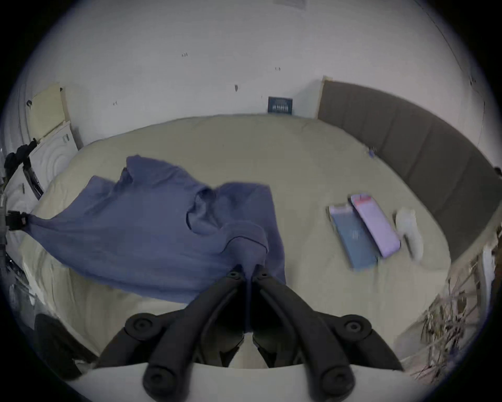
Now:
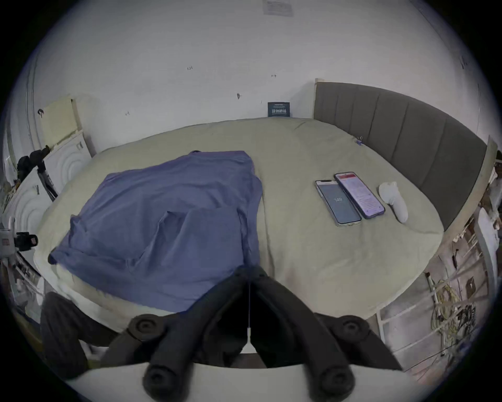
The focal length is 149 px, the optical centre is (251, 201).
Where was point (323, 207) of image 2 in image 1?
[337, 247]
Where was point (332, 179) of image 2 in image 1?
[346, 203]
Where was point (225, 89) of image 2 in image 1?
[223, 80]
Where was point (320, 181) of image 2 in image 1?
[334, 206]
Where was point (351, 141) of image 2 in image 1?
[363, 153]
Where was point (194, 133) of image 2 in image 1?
[183, 129]
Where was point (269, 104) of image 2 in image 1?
[270, 98]
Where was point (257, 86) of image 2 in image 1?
[258, 79]
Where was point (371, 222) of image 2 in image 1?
[387, 264]
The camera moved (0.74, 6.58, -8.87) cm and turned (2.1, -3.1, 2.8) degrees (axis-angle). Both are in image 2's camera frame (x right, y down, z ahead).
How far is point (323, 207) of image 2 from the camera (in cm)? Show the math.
In image 1: (337, 247)
Lens distortion: too large to triangulate
Depth ≈ 29.8 cm
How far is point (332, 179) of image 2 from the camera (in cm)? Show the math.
In image 1: (346, 203)
Lens distortion: too large to triangulate
Depth ≈ 36.6 cm
